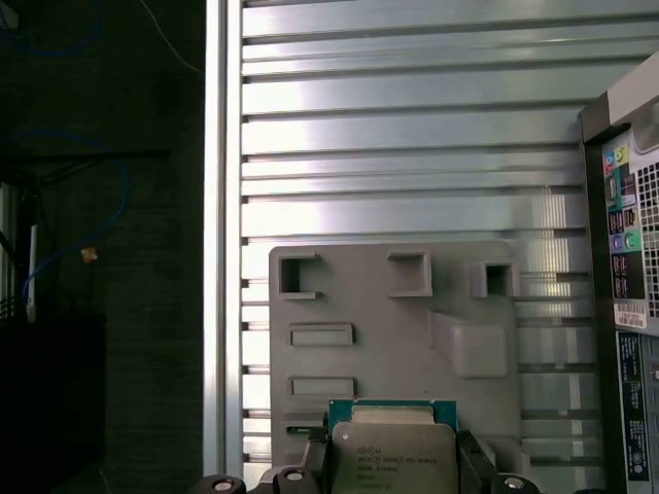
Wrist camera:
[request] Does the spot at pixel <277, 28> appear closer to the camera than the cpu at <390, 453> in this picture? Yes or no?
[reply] no
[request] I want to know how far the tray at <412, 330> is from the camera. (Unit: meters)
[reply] 0.360 m
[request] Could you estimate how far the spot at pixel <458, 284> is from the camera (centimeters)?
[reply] 36.0 cm
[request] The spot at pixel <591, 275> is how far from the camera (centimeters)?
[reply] 34.5 cm
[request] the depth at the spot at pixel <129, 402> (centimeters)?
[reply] 122.7 cm
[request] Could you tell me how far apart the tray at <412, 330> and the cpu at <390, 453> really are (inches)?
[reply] 9.6 in
